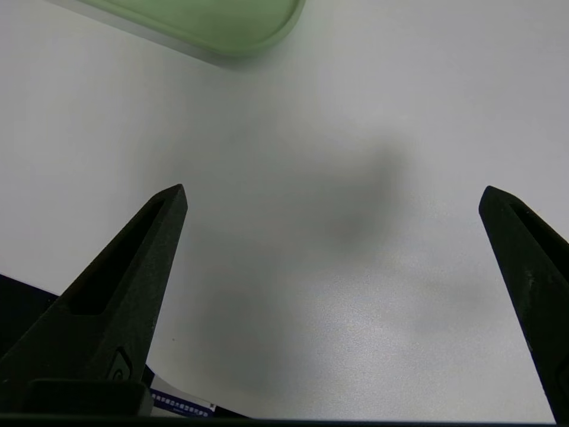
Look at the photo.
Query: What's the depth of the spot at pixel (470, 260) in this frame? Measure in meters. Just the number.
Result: 0.198
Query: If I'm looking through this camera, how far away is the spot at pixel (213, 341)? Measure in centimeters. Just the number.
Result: 20.0
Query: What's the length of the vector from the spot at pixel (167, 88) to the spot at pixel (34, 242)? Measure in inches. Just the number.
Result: 4.1
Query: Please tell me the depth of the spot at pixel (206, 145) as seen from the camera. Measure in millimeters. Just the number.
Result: 200
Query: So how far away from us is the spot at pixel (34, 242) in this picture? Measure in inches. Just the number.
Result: 7.9
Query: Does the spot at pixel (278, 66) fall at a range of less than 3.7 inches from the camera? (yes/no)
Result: no
